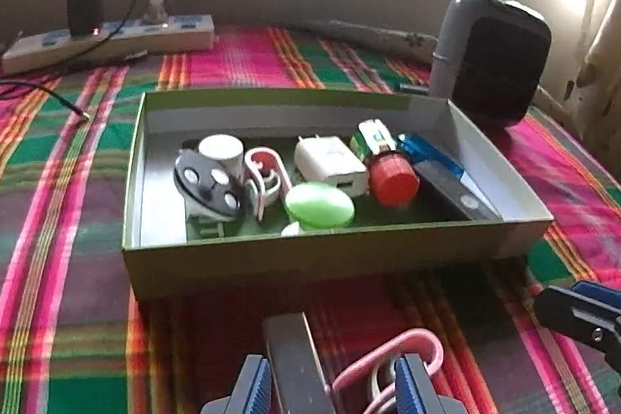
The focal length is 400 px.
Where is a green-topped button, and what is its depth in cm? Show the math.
Location: (314, 203)
Edge pixels: (284, 206), (353, 206)
Apparent span = 353 − 284 = 69 px
Actual span ≈ 3.3 cm
Distance from the camera = focal length × actual span / apparent span = 400 × 3.3 / 69 = 19.1 cm
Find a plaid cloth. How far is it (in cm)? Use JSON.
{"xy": [0, 303], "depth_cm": 14.9}
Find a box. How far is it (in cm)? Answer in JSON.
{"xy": [166, 256], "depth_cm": 15.3}
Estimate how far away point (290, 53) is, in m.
0.42
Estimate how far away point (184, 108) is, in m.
0.25
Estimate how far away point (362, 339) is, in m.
0.18
